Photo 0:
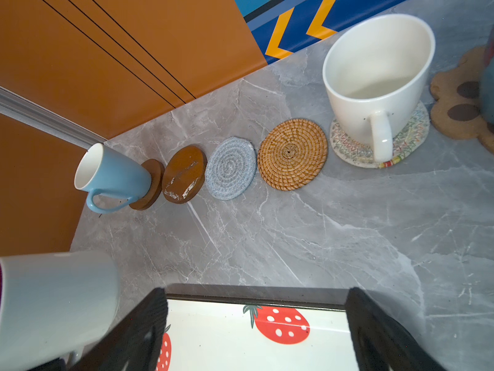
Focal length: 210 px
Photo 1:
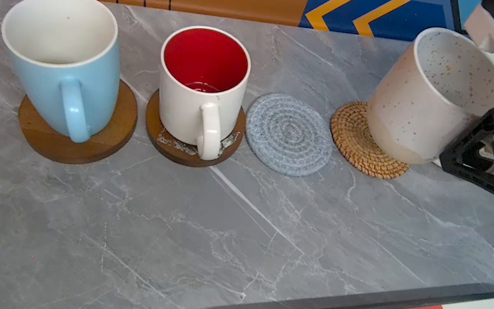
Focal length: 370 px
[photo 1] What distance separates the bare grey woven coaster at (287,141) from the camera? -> ~41.7 centimeters
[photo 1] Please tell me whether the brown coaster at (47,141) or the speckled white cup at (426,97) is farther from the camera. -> The brown coaster
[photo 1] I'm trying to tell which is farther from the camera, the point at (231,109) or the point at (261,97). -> The point at (261,97)
